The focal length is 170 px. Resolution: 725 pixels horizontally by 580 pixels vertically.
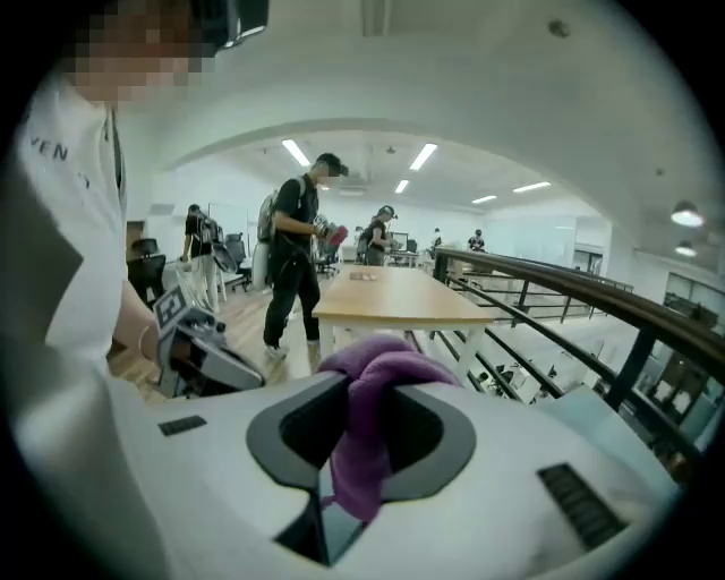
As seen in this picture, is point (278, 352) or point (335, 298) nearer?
point (335, 298)

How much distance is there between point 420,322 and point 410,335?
4.170 ft

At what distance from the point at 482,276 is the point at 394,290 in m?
1.347

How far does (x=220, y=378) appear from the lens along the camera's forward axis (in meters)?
0.147

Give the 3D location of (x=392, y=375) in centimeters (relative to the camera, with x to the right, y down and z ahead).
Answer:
(1.7, 5.2, 9.0)

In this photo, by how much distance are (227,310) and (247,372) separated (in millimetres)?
2735

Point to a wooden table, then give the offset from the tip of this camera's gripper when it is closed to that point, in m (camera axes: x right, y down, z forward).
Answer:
(391, 298), offset (0.152, 0.014, 0.762)

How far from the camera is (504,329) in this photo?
1841 mm

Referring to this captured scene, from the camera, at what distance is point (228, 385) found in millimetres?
154

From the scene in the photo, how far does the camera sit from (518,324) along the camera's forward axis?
75.04 inches

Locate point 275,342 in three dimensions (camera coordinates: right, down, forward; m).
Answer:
(-0.761, 0.499, 1.350)

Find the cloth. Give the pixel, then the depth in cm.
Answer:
(368,432), 8.9 cm

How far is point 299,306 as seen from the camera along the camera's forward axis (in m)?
2.546

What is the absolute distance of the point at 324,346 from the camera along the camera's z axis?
0.728m

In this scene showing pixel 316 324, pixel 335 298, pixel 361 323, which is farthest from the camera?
pixel 316 324

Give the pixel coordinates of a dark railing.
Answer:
(566,296)

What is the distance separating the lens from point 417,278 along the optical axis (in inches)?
54.46

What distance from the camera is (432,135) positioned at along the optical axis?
1324mm

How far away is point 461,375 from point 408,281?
72.2cm

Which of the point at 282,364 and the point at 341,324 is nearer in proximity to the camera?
the point at 341,324
